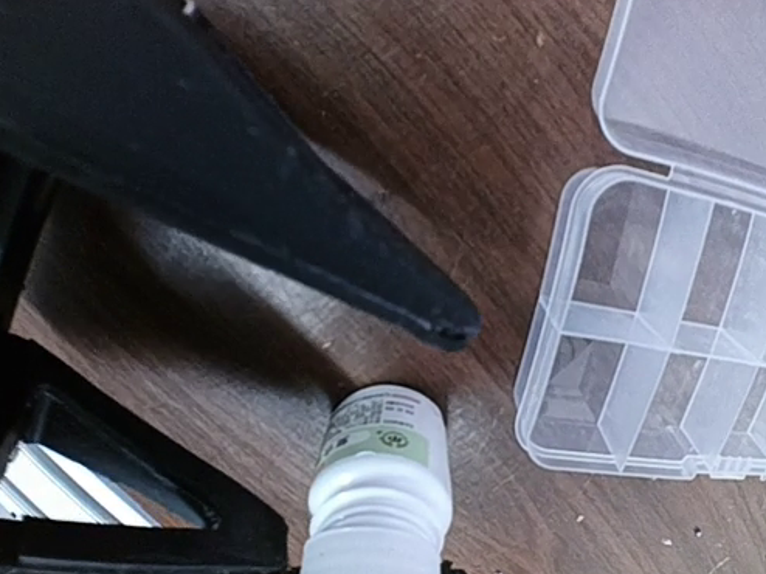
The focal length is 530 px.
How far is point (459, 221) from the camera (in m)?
0.11
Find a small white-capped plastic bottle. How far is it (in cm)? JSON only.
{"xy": [379, 494], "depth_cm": 9.0}
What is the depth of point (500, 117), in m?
0.10
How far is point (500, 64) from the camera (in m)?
0.10
